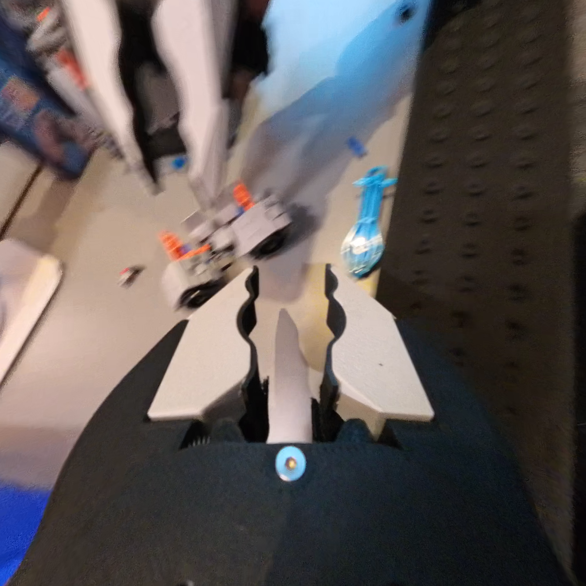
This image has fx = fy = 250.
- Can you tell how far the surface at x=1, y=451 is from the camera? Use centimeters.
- 23.4 centimeters
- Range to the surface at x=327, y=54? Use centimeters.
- 26.1 centimeters
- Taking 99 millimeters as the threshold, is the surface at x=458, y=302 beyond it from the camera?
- yes
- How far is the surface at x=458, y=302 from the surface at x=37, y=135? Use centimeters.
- 46.2 centimeters
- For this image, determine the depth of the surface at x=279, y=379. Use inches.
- 7.0 inches
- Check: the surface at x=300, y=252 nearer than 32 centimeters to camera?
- yes
